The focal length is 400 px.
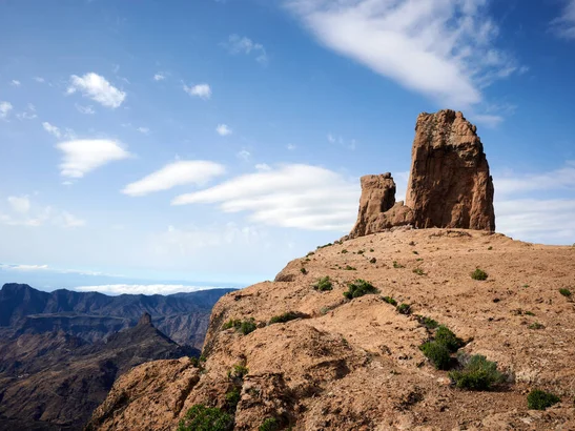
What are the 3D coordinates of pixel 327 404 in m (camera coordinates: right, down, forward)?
(1.38, 6.50, 13.61)

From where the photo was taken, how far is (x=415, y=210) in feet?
174

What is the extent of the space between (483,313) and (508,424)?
11.4m

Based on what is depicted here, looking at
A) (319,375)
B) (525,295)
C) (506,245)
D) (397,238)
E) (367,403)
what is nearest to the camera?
(367,403)

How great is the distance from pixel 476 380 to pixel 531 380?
204 cm

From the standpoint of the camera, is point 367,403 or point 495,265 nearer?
point 367,403

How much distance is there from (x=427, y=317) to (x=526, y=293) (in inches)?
279

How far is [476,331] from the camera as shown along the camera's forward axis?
726 inches

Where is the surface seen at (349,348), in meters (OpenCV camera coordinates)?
(2.80, 5.98, 17.75)

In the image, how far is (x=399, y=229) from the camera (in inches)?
2013

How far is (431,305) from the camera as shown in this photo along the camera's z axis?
75.8 feet

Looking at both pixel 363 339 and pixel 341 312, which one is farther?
pixel 341 312

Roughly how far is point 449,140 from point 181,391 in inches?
1861

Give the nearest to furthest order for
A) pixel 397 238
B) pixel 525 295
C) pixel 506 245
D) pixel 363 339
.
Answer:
pixel 363 339 → pixel 525 295 → pixel 506 245 → pixel 397 238

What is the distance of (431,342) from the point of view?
17.9 meters

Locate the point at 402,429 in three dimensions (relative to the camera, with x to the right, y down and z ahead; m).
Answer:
(3.37, 6.28, 11.54)

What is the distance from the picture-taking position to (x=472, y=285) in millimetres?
25847

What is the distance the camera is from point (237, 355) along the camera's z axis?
19827 mm

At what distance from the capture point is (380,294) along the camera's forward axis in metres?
25.6

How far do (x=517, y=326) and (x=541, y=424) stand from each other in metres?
9.23

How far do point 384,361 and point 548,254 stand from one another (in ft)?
76.3

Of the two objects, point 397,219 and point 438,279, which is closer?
point 438,279

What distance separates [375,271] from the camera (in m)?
34.1
